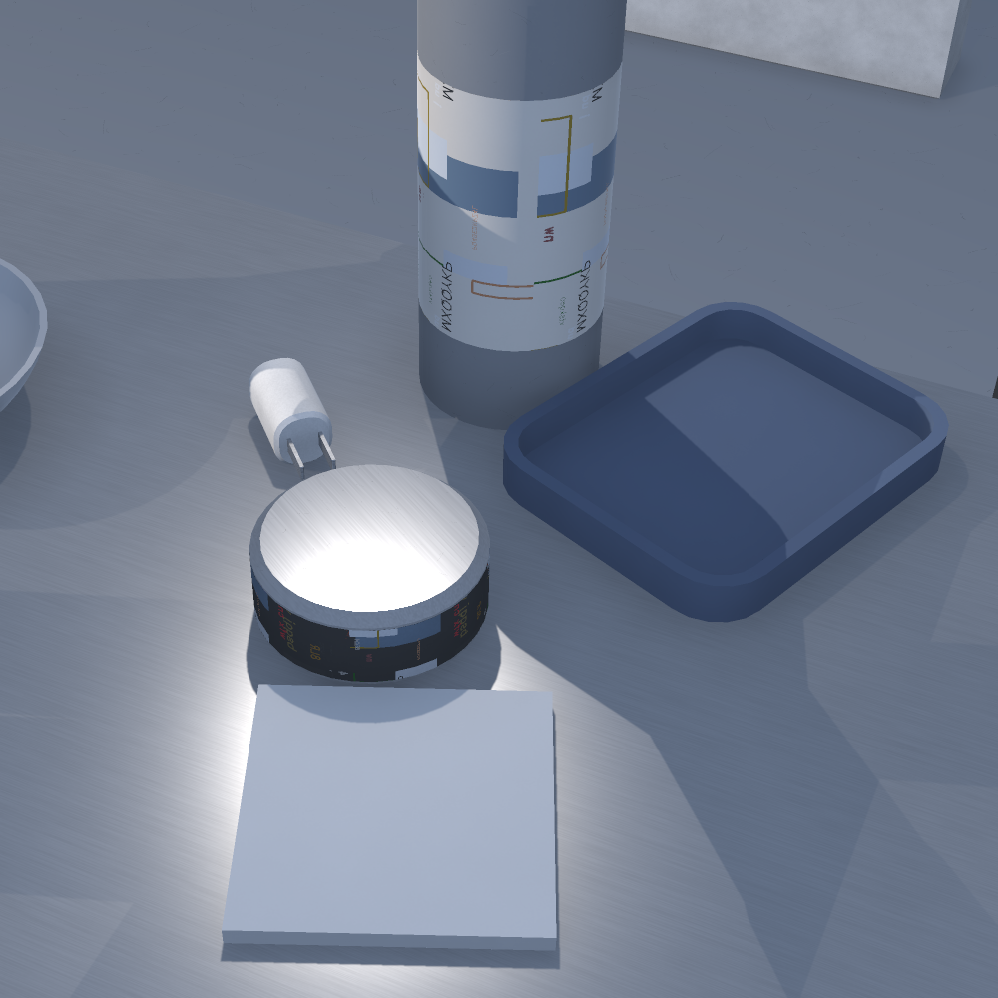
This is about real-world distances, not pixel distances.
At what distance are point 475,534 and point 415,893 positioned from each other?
137 millimetres

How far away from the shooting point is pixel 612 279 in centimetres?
209.6

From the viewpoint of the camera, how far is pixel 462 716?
0.60m

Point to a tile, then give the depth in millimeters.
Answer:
(396, 819), 570 millimeters

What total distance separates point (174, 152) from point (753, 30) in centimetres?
82.6

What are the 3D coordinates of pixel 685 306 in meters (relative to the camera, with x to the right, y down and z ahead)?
(0.215, -0.221, 2.058)

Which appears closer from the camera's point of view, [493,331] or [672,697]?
[672,697]

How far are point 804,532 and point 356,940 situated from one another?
232 millimetres

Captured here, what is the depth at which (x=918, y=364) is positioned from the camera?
6.510ft

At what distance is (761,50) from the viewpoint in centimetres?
250.5

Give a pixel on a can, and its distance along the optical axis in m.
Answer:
[370,573], 0.614 m

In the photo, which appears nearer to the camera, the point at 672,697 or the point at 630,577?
the point at 672,697

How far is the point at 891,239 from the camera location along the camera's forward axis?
2.18 meters

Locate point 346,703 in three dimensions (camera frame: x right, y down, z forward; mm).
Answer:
(-52, 69, 607)

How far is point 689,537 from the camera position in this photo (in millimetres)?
680

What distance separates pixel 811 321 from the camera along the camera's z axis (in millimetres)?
2041

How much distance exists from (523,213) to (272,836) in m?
0.25

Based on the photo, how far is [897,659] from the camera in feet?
2.09

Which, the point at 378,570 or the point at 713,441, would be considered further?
the point at 713,441
